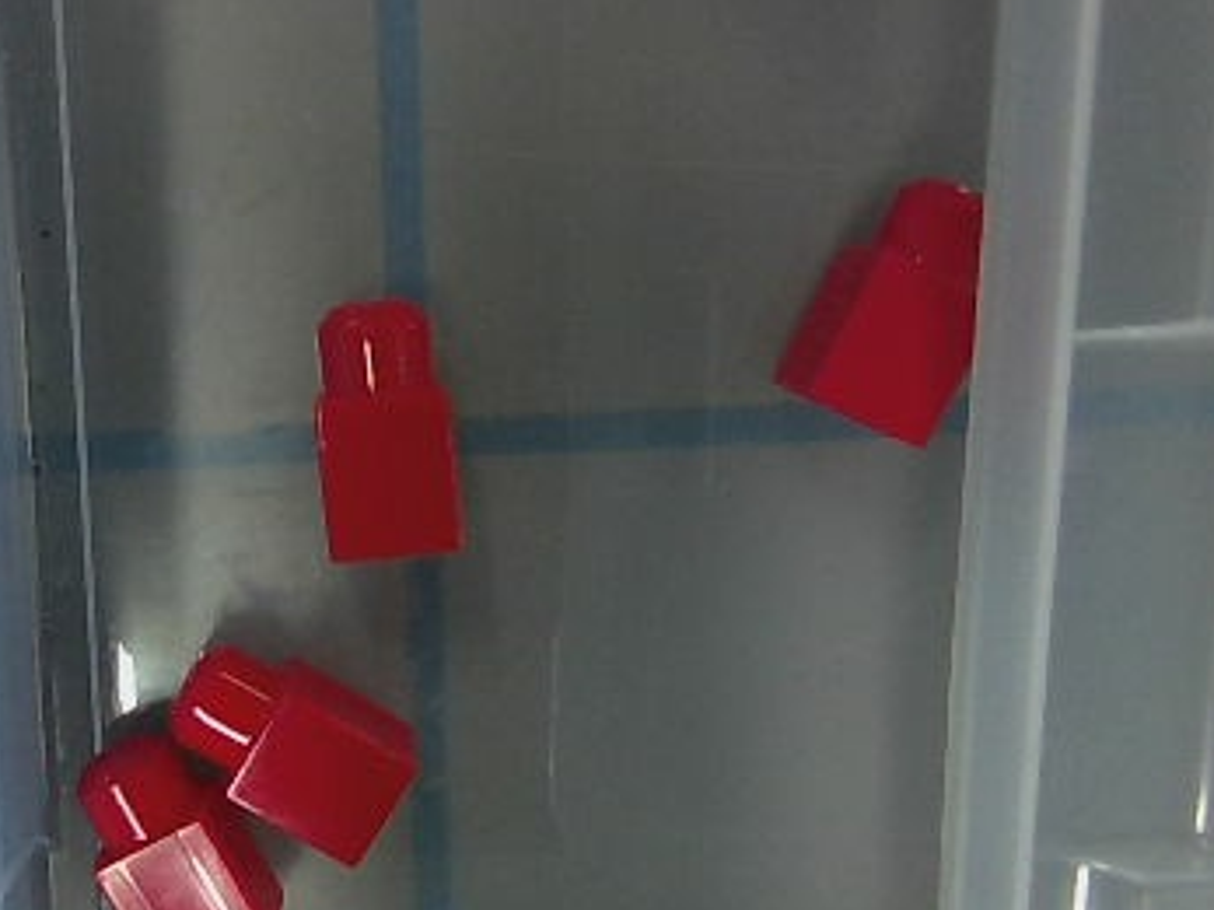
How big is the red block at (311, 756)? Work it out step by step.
True size ≈ 5.8 cm
Endpoints: (183, 683), (392, 803)
Apparent size = √((392 - 183)² + (803 - 683)²) = 241 px
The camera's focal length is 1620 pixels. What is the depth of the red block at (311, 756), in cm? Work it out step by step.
Depth = focal length × true size / apparent size = 1620 × 5.8 / 241 = 39.0 cm
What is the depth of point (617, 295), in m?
0.397
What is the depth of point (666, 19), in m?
0.383
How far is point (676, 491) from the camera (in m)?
0.409
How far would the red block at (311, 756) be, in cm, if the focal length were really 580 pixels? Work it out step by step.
Depth = focal length × true size / apparent size = 580 × 5.8 / 241 = 14.0 cm
